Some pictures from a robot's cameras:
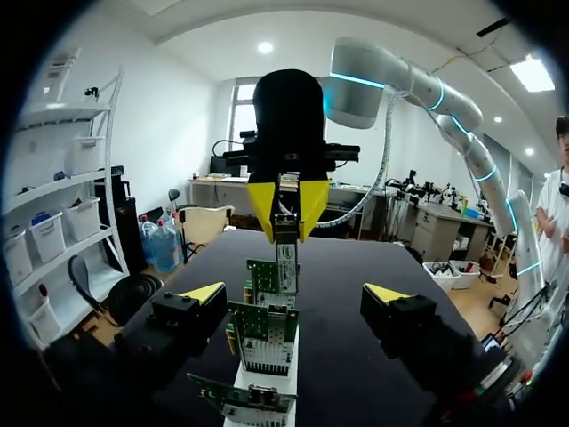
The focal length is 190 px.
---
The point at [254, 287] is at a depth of 22.0 centimeters.
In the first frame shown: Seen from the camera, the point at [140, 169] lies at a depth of 156.6 centimeters.
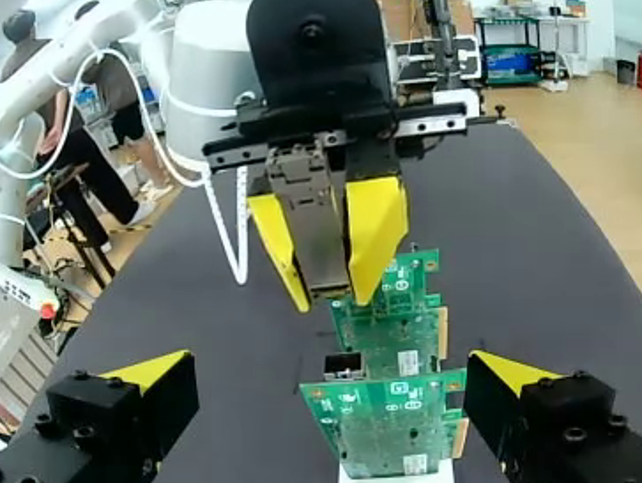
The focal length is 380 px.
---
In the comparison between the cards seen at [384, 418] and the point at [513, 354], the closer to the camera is the cards seen at [384, 418].
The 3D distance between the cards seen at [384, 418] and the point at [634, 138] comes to 285.7 centimeters.
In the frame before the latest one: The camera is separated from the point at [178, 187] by 233.7 centimeters.
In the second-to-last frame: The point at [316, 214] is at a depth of 16.2 centimeters.
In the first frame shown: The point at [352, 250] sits 59.2 centimeters from the camera.
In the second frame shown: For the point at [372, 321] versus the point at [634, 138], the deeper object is the point at [634, 138].
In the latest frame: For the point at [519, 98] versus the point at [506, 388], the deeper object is the point at [519, 98].
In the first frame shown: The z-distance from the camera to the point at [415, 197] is 181.2 centimeters.
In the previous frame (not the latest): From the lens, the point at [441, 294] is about 34.0 centimeters away.
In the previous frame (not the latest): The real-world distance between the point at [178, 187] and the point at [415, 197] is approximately 313.4 centimeters.
